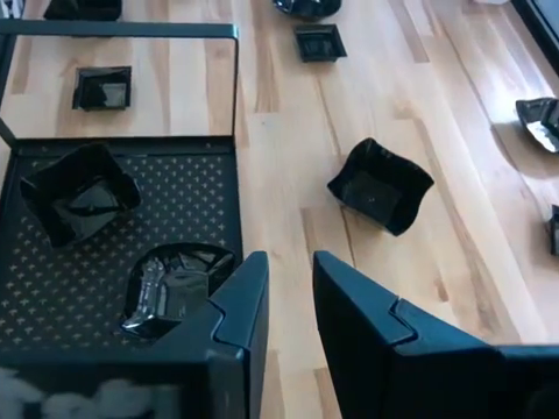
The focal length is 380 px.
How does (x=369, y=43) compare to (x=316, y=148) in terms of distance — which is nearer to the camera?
(x=316, y=148)

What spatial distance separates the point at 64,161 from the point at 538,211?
1.664ft

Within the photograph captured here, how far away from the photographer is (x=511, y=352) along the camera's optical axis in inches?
1.56

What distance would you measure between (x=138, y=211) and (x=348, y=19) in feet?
1.334

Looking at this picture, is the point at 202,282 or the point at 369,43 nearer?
the point at 202,282

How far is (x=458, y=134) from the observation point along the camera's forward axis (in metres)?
0.475

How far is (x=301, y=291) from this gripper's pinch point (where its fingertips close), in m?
0.258

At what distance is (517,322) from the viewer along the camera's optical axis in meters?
0.376

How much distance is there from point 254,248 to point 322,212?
83mm

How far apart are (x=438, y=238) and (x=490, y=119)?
0.655 feet

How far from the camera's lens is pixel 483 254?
1.329 ft

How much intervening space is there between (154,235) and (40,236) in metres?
0.107

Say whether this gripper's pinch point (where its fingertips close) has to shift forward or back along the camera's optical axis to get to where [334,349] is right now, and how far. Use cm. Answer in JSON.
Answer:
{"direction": "back", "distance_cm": 2.1}

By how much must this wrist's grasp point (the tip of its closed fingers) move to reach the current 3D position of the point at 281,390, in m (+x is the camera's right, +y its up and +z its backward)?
(-0.005, -0.135, -0.211)

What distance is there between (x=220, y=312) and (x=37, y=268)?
13.43 inches

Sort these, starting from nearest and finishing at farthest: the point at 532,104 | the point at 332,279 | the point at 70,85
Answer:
the point at 332,279
the point at 70,85
the point at 532,104

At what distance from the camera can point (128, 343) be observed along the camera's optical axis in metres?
0.318

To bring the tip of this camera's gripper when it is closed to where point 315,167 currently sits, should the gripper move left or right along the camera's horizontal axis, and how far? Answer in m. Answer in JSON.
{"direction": "right", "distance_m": 0.033}

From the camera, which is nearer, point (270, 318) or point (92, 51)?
point (270, 318)

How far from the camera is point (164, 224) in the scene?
37.1cm

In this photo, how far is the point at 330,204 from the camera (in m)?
0.407

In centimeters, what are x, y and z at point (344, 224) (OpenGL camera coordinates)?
(6.7, -1.5, -39.9)

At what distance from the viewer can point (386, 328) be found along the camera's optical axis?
66mm

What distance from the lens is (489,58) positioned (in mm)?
547

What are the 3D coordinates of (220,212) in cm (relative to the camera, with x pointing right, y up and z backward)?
(-6.1, -0.3, -38.5)

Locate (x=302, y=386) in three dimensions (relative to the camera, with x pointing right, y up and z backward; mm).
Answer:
(19, -152, -324)

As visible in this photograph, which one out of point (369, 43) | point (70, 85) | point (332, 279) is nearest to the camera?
point (332, 279)
